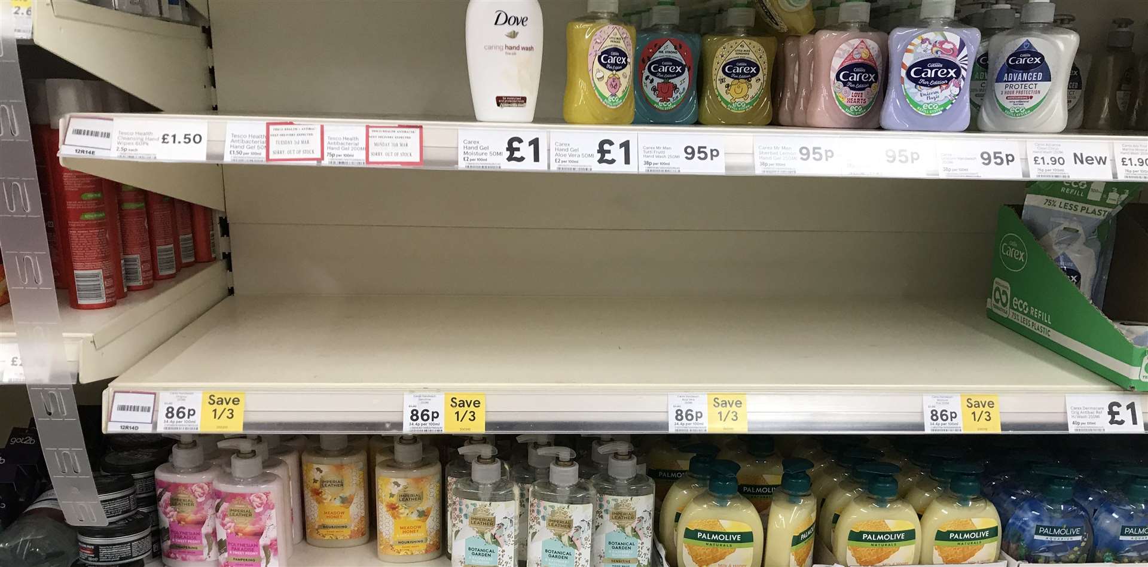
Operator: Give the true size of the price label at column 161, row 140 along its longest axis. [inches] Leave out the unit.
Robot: 2.9
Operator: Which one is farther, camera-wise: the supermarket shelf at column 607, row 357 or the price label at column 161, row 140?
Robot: supermarket shelf
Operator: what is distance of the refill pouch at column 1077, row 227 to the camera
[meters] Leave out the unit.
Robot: 1.096
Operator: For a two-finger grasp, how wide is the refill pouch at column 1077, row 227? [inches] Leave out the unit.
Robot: 5.1
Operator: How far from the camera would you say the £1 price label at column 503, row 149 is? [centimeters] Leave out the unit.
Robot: 88.3
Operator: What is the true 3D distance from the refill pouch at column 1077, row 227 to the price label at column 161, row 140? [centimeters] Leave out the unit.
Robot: 86.8
